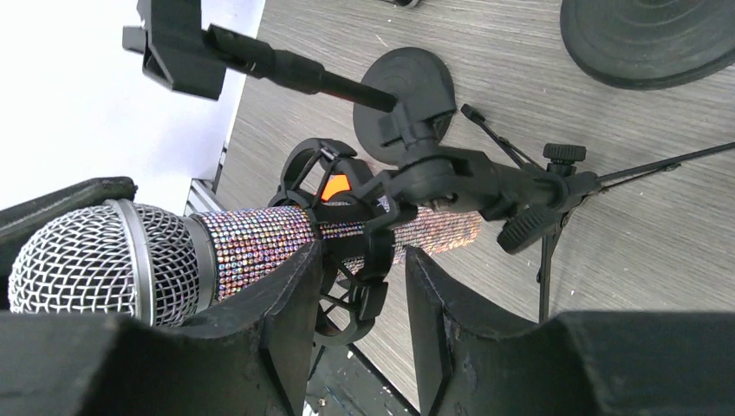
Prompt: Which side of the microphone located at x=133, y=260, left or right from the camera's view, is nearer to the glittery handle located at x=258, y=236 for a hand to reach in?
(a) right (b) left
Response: (a)

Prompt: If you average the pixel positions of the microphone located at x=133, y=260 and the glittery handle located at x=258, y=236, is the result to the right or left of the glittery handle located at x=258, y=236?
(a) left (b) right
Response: (a)

